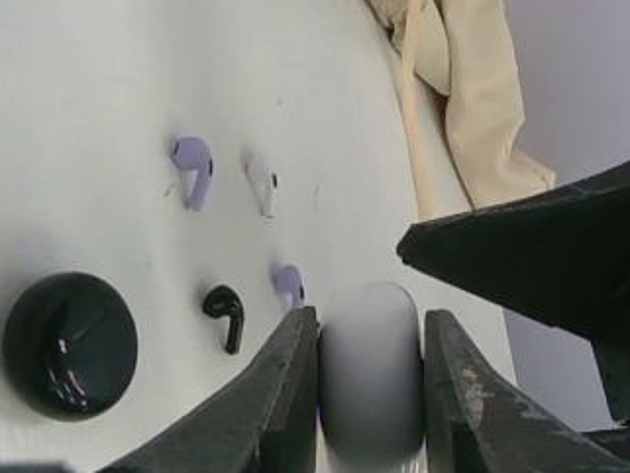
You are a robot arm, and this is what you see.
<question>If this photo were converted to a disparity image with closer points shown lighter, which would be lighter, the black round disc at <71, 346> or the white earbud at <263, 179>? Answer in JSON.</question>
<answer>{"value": "the black round disc"}</answer>
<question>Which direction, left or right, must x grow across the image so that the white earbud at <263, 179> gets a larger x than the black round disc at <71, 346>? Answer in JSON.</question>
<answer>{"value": "right"}</answer>
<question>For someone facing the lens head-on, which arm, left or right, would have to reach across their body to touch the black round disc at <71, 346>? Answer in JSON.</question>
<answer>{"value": "left"}</answer>
